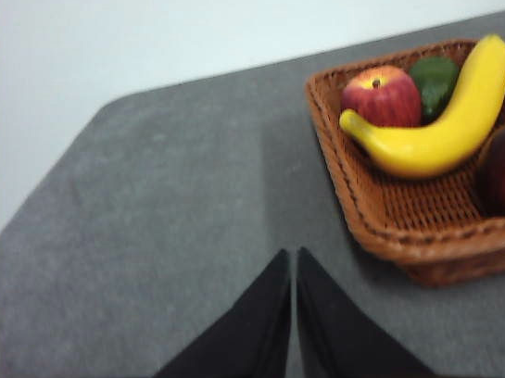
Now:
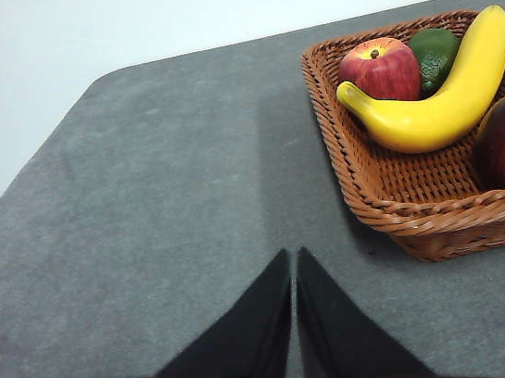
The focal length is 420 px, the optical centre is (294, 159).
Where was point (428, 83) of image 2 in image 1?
[429, 111]
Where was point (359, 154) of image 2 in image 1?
[361, 181]
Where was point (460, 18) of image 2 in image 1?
[459, 47]
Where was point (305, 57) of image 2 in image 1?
[308, 85]
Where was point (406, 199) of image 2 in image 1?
[409, 226]
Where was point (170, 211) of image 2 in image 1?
[176, 237]
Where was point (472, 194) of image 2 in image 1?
[474, 220]
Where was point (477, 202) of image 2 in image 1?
[479, 231]
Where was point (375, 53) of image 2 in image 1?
[377, 82]
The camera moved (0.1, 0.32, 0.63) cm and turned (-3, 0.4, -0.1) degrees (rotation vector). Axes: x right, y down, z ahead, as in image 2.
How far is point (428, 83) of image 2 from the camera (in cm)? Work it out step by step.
Same point in image 1: (429, 111)
Lens distortion: small
Without the rotation = (429, 111) rotated by (3, -0.4, 0.1) degrees = (427, 89)
Parallax in y = 89 - 83 = 6 px, too small to triangulate
Depth: about 36.9 cm
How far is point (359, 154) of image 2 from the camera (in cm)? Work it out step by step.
Same point in image 1: (361, 181)
Lens distortion: small
Without the rotation = (361, 181) rotated by (3, -0.4, 0.1) degrees = (358, 159)
Parallax in y = 159 - 154 = 5 px, too small to triangulate
Depth: about 30.0 cm
